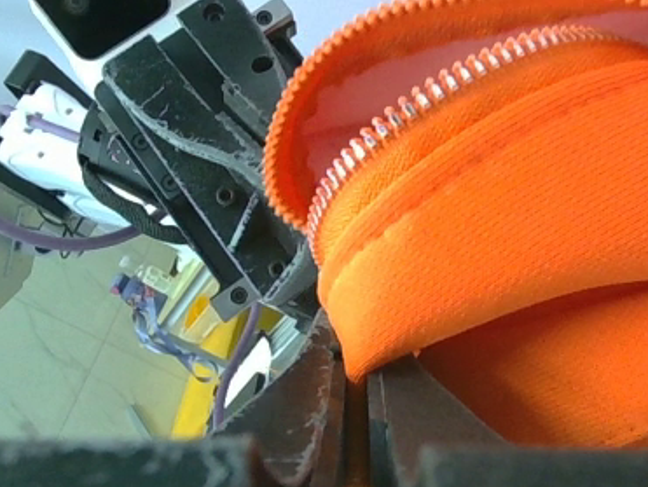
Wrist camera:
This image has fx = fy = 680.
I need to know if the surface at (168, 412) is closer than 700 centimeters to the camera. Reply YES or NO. YES.
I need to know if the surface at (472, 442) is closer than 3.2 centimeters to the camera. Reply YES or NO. NO.
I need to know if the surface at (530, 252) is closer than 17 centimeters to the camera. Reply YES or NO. YES.
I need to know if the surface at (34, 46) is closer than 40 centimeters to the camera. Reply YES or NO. NO.
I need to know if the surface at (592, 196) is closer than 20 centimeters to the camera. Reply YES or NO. YES.
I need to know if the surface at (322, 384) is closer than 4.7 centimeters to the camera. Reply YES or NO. NO.
